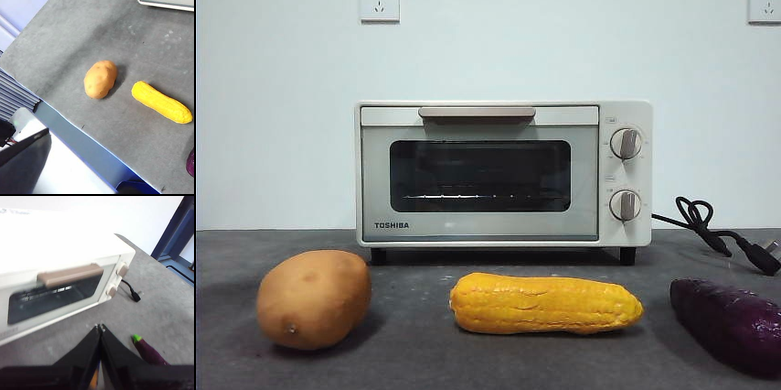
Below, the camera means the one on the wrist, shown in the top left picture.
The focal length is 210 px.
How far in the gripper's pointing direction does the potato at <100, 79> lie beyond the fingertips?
It's 0.310 metres.

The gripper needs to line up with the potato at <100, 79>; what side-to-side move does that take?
Roughly 0.051 metres to the left for the potato at <100, 79>.

